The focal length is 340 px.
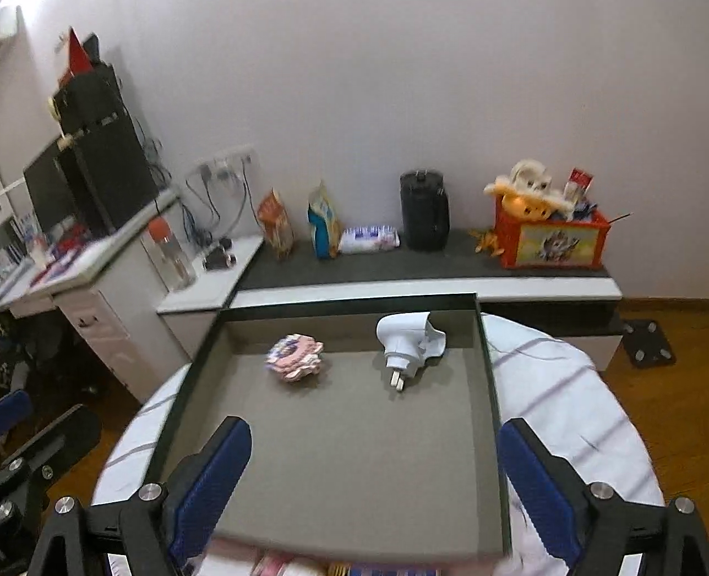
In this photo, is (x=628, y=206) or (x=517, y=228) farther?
(x=628, y=206)

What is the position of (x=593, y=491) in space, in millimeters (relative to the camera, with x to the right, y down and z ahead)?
(59, 48, 57)

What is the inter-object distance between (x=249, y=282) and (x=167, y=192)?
19.94 inches

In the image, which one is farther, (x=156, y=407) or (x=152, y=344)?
(x=152, y=344)

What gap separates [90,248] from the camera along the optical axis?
0.88m

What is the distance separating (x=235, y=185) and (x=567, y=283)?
1121 mm

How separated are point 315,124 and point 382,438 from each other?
974mm

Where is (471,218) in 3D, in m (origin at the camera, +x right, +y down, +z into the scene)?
(0.394, -0.246, 1.099)

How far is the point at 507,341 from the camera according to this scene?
0.33 metres

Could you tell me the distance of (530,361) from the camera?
0.979ft

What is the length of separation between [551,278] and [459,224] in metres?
0.38

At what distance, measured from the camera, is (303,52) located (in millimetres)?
834

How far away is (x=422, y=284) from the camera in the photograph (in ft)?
3.03

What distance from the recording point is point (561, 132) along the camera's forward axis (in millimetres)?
844

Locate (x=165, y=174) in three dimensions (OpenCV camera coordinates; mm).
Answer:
(-736, -466, 1134)

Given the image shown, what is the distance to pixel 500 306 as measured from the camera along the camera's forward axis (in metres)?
0.85

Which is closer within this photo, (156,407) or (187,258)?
(156,407)

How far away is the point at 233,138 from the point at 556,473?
121.6cm

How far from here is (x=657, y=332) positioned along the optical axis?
102.8cm

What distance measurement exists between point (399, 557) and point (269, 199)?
1.09 meters

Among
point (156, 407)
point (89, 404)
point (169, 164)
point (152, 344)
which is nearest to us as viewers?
point (156, 407)

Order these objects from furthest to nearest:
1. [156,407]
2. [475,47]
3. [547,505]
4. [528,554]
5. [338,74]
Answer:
[338,74] → [475,47] → [156,407] → [528,554] → [547,505]

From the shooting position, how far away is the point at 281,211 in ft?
3.72
